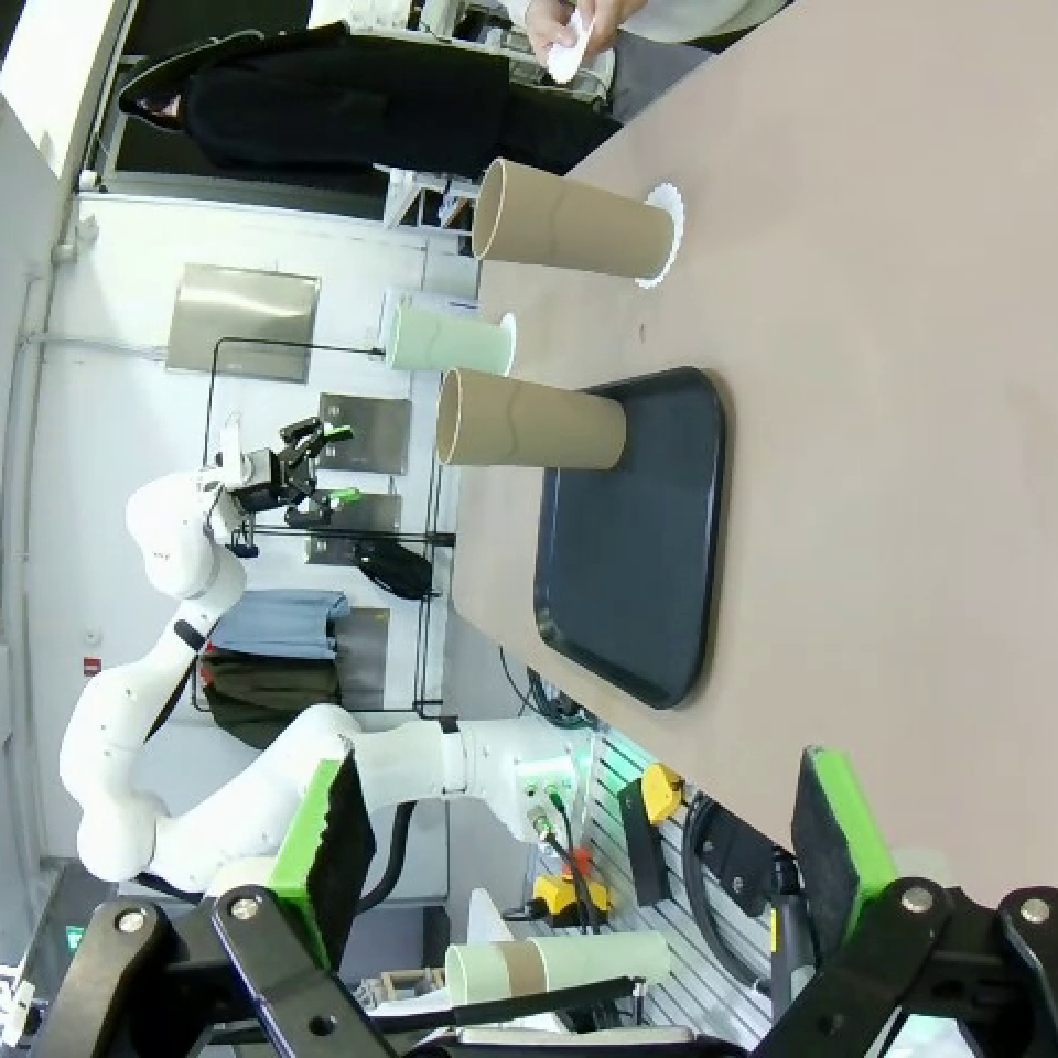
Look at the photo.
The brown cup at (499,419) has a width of 7 cm.
